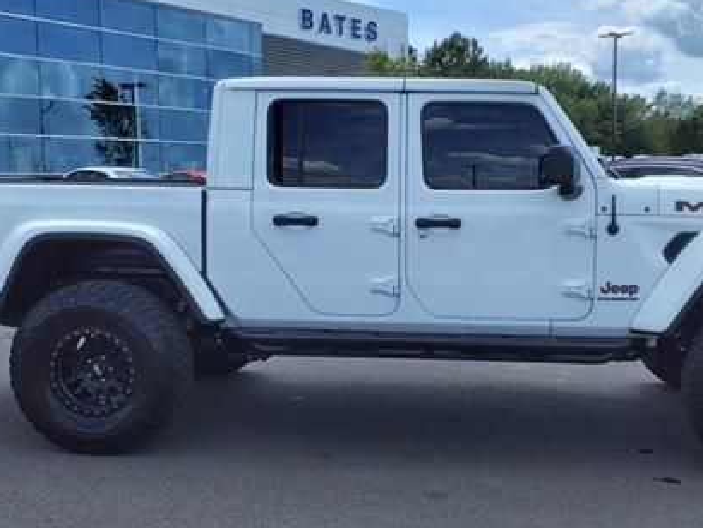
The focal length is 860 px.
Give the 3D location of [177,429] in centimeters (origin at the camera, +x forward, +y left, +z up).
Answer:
(557, 111, -106)

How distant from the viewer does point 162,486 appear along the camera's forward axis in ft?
14.8

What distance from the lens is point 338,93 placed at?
16.5 feet

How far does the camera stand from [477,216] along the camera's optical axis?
15.4 feet

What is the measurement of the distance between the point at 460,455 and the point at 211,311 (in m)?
1.65

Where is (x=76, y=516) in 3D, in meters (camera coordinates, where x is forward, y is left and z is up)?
(4.13, 1.30, -1.20)

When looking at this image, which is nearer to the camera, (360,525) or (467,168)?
(360,525)

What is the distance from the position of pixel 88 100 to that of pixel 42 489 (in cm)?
2986

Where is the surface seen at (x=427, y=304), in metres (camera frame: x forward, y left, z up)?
(4.79, -0.43, -0.23)

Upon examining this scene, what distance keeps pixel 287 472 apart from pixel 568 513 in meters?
1.54

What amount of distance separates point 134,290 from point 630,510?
9.82 ft

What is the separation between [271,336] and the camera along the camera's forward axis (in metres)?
5.01

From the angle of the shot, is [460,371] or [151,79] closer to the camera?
[460,371]

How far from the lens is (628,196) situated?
4564 mm

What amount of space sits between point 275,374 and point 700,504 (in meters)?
3.84

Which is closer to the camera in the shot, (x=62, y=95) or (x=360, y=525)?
(x=360, y=525)

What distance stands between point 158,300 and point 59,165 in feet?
93.9

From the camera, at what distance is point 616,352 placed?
467 centimetres

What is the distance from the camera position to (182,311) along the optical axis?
5433mm

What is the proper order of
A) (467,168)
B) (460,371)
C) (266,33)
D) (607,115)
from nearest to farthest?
(467,168), (460,371), (266,33), (607,115)

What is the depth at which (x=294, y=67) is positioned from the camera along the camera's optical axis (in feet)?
138

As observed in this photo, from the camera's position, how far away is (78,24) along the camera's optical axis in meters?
32.2

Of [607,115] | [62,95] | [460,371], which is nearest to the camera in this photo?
[460,371]
